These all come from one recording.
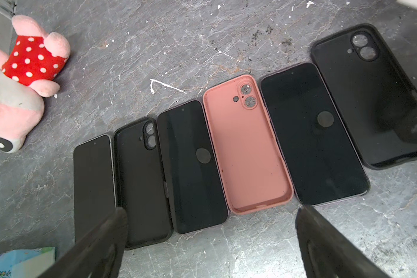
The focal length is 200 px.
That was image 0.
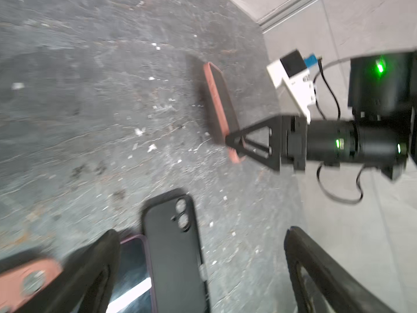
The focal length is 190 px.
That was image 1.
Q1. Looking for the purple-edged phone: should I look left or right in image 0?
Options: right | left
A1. right

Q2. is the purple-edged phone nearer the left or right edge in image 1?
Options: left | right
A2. left

